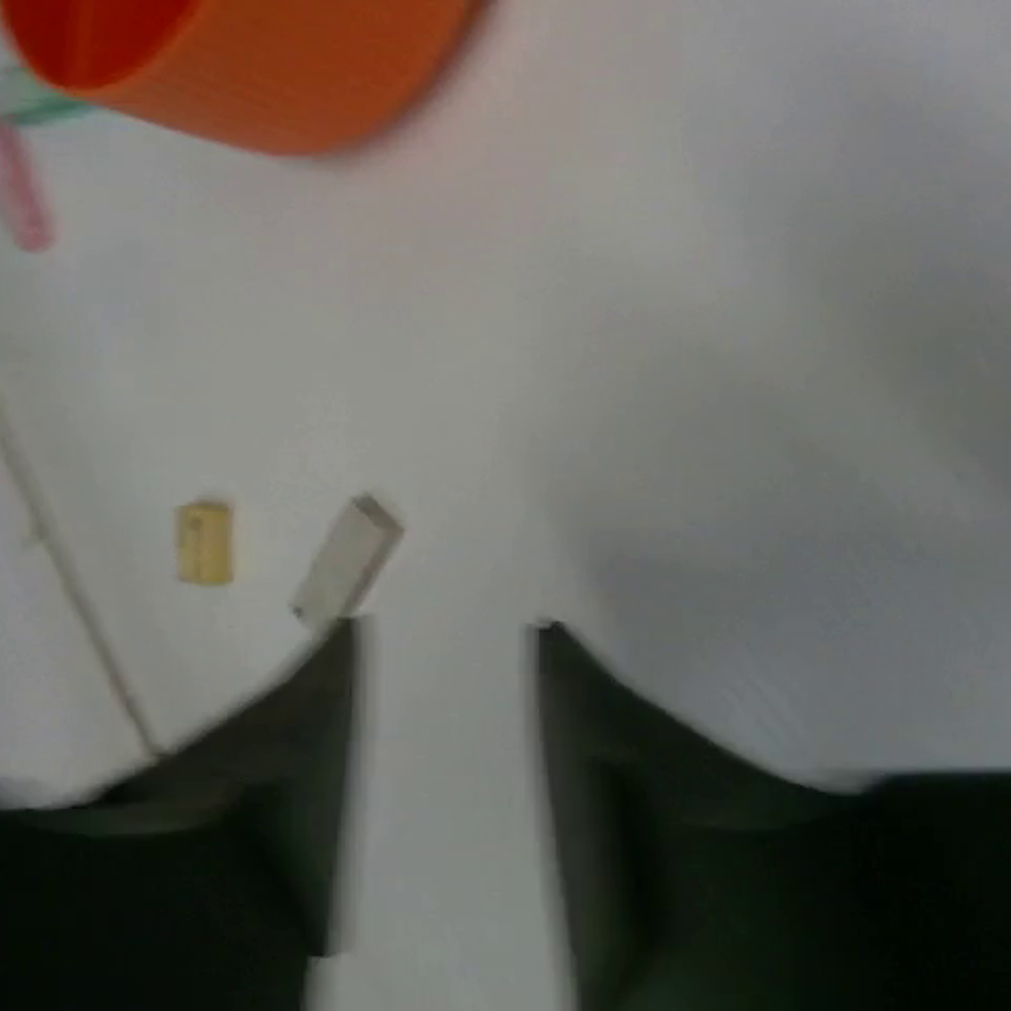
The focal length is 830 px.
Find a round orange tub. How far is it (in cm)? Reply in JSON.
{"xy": [266, 74], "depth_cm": 22.2}
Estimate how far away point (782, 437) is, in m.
0.213
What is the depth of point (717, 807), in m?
0.064
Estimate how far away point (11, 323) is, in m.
0.449
